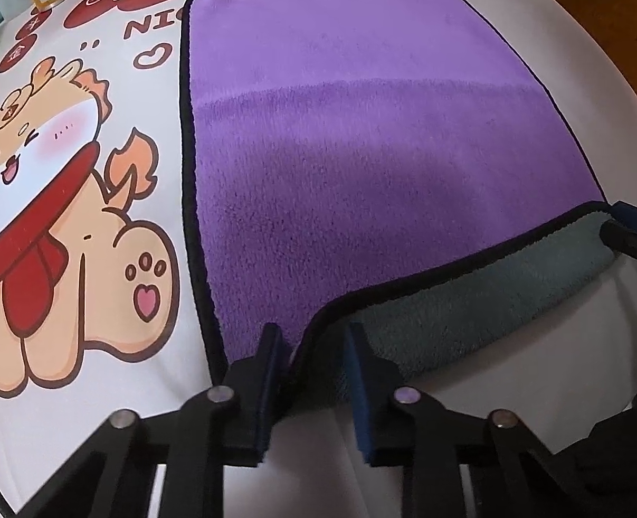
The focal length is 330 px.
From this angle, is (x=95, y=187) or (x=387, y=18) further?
(x=387, y=18)

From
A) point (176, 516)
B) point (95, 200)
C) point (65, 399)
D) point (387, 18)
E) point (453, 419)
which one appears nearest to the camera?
point (176, 516)

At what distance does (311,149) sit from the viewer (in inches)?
6.17

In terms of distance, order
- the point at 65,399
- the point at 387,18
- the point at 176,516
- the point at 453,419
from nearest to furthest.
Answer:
the point at 176,516 → the point at 453,419 → the point at 65,399 → the point at 387,18

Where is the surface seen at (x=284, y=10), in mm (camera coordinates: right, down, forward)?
(-25, -191, 195)

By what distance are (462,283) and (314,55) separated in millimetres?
162

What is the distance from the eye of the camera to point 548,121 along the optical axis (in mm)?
194

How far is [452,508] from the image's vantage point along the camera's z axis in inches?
1.67

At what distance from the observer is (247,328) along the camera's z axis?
129mm

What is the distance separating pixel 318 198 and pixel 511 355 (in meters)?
0.127

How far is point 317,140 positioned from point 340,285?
0.076 m

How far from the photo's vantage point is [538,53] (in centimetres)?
23.6

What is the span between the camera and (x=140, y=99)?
6.40 inches

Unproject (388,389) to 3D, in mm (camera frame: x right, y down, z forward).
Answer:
(19, 36, 83)

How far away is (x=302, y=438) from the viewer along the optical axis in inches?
4.80

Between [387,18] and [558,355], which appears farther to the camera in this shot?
[387,18]

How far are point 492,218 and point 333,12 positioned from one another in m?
0.192

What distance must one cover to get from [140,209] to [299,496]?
154 mm

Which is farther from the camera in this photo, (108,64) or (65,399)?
(108,64)

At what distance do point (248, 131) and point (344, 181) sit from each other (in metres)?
0.057

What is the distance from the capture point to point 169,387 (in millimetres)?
122

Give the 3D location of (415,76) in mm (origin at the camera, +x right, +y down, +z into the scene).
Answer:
(66, -121, 184)

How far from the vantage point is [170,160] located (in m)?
0.152
